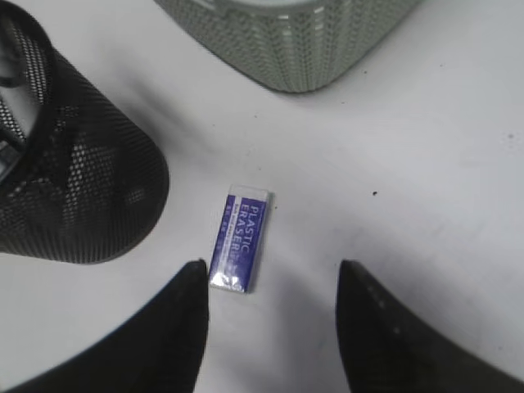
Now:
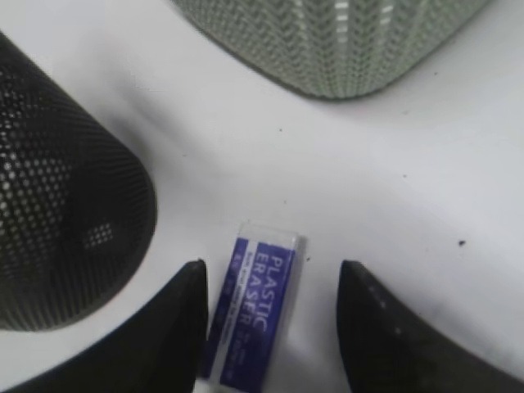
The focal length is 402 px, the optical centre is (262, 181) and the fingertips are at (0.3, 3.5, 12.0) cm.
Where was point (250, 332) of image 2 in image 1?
[239, 254]
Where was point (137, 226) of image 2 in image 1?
[158, 188]
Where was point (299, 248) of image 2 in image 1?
[269, 200]
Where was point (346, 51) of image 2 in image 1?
[294, 59]
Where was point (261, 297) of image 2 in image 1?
[245, 232]
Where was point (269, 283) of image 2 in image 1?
[250, 224]
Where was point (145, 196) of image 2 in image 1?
[160, 166]
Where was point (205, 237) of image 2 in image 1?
[205, 194]
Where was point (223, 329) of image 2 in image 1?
[221, 253]
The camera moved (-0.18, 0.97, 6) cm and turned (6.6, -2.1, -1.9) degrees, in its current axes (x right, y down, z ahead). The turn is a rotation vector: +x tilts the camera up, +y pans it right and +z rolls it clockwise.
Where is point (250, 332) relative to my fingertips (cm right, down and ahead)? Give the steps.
In image 1: (239, 254)
Lens distortion: small
With the camera's turn undone = (239, 254) rotated by (-6.6, 2.1, 1.9) degrees = (250, 302)
Parallax in y = 302 - 332 = -30 px
Pixels from centre = 302 - 181 = 121 px
Depth = (focal length × move down - pixels from centre × move ahead) / parallax = (402 × 0.97 - 121 × 6) / (-30) = (389.94 - 726) / (-30) = -336.06 / (-30) = 11.2 cm
Right of the camera = (x - centre x) × depth / focal length = (250 - 262) × 11.2 / 402 = -0.3 cm
Down from the camera = (y - centre y) × depth / focal length = (332 - 181) × 11.2 / 402 = 4.2 cm
Offset = (right, down, depth) - fingertips = (-0.3, 4.2, 11.2) - (0.3, 3.5, 12.0) = (-0.6, 0.7, -0.8) cm
Is that point where the fingertips would close? yes
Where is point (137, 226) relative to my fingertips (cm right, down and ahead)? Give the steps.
In image 1: (158, 188)
Lens distortion: small
With the camera's turn undone = (158, 188) rotated by (-6.6, 2.1, 1.9) degrees = (172, 231)
Parallax in x = 172 - 137 = 35 px
Pixels from centre = 172 - 262 = -90 px
Depth = (focal length × move right - pixels from centre × move ahead) / parallax = (402 × (-0.18) - (-90) × 6) / 35 = (-72.36 - (-540)) / 35 = 467.64 / 35 = 13.4 cm
Right of the camera = (x - centre x) × depth / focal length = (137 - 262) × 13.4 / 402 = -4.2 cm
Down from the camera = (y - centre y) × depth / focal length = (226 - 181) × 13.4 / 402 = 1.5 cm
Offset = (right, down, depth) - fingertips = (-4.2, 1.5, 13.4) - (0.3, 3.5, 12.0) = (-4.5, -2.0, 1.4) cm
Is that point where the fingertips would close? no
